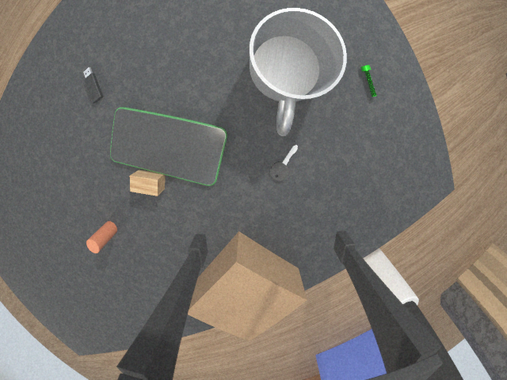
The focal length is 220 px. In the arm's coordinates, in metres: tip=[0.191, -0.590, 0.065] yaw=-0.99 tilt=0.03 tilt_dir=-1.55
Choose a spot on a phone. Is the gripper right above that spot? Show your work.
Phone: pixel (168, 145)
Going straight down, the gripper lands at: (262, 181)
Error right in the picture ≈ -0.113 m
Error up in the picture ≈ 0.052 m
Picture right, in the arm's axes = (cos(yaw), sin(yaw)) = (cos(-0.99), sin(-0.99)) = (0.549, -0.836)
Picture up, in the arm's axes = (-sin(yaw), cos(yaw)) = (0.836, 0.549)
Move = error right × picture right + error up × picture up = -0.113 × (0.549, -0.836) + 0.052 × (0.836, 0.549) = (-0.019, 0.123) m
Goal = tip + move = (0.191, -0.590) + (-0.019, 0.123) = (0.172, -0.467) m
Length of the move = √((-0.019)² + 0.123²) = 0.124 m
Lined up (within 0.02 m)? 0.124 ≥ 0.02, so no
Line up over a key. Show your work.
Key: pixel (282, 166)
Going straight down, the gripper lands at: (262, 181)
Error right in the picture ≈ 0.024 m
Error up in the picture ≈ 0.020 m
Picture right, in the arm's axes = (cos(yaw), sin(yaw)) = (cos(-0.99), sin(-0.99)) = (0.549, -0.836)
Picture up, in the arm's axes = (-sin(yaw), cos(yaw)) = (0.836, 0.549)
Move = error right × picture right + error up × picture up = 0.024 × (0.549, -0.836) + 0.020 × (0.836, 0.549) = (0.030, -0.009) m
Goal = tip + move = (0.191, -0.590) + (0.030, -0.009) = (0.221, -0.599) m
Length of the move = √(0.030² + (-0.009)²) = 0.031 m
Lined up already (within 0.02 m)? 0.031 ≥ 0.02, so no
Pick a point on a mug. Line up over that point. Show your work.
Mug: pixel (295, 59)
Going straight down, the gripper lands at: (262, 181)
Error right in the picture ≈ 0.040 m
Error up in the picture ≈ 0.150 m
Picture right, in the arm's axes = (cos(yaw), sin(yaw)) = (cos(-0.99), sin(-0.99)) = (0.549, -0.836)
Picture up, in the arm's axes = (-sin(yaw), cos(yaw)) = (0.836, 0.549)
Move = error right × picture right + error up × picture up = 0.040 × (0.549, -0.836) + 0.150 × (0.836, 0.549) = (0.147, 0.049) m
Goal = tip + move = (0.191, -0.590) + (0.147, 0.049) = (0.338, -0.541) m
Length of the move = √(0.147² + 0.049²) = 0.155 m
Lined up already (within 0.02 m)? 0.155 ≥ 0.02, so no
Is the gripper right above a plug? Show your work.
Plug: pixel (93, 85)
Going straight down, the gripper lands at: (262, 181)
Error right in the picture ≈ -0.223 m
Error up in the picture ≈ 0.144 m
Picture right, in the arm's axes = (cos(yaw), sin(yaw)) = (cos(-0.99), sin(-0.99)) = (0.549, -0.836)
Picture up, in the arm's axes = (-sin(yaw), cos(yaw)) = (0.836, 0.549)
Move = error right × picture right + error up × picture up = -0.223 × (0.549, -0.836) + 0.144 × (0.836, 0.549) = (-0.002, 0.265) m
Goal = tip + move = (0.191, -0.590) + (-0.002, 0.265) = (0.189, -0.325) m
Length of the move = √((-0.002)² + 0.265²) = 0.265 m
Lined up (within 0.02 m)? 0.265 ≥ 0.02, so no
